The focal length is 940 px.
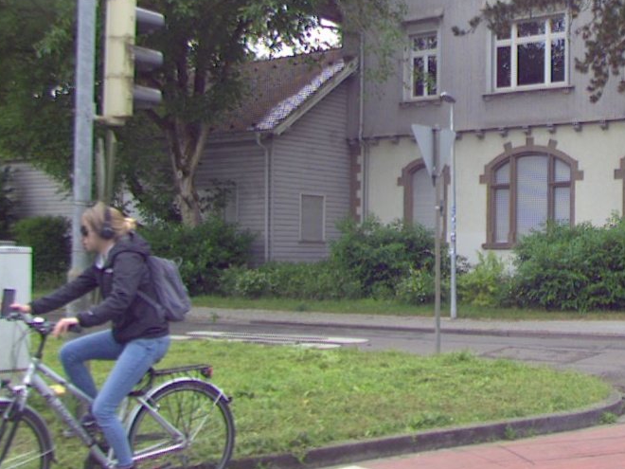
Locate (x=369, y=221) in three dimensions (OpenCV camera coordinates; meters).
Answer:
(1.52, -0.32, 24.10)

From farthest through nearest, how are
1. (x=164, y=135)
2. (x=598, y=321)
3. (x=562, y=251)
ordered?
(x=164, y=135) → (x=562, y=251) → (x=598, y=321)

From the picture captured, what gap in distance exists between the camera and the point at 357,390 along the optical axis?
8659 millimetres

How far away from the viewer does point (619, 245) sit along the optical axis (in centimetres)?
1903

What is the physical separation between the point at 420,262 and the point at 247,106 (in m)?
8.59

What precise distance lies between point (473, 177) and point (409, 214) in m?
2.52

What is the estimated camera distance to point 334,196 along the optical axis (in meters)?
29.5

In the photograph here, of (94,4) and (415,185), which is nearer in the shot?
(94,4)

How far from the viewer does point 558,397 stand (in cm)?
858

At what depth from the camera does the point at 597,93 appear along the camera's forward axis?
20.2 meters

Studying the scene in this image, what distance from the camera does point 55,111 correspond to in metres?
27.1

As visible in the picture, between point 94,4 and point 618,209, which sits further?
point 618,209

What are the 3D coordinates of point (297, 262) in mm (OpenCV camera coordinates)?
(-313, 728, 25568)

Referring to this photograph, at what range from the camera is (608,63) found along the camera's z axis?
19.8 metres

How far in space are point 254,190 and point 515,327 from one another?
1246 centimetres

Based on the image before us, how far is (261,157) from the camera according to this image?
27771mm

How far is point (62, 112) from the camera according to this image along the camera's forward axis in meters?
26.9

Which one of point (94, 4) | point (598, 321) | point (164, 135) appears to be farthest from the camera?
point (164, 135)

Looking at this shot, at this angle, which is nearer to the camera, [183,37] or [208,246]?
[183,37]

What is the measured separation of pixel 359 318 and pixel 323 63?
1280 cm

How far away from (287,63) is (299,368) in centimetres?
2237

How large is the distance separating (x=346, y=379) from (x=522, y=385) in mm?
1726

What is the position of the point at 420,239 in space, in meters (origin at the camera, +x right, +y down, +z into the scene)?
(2.76, 0.12, 23.46)
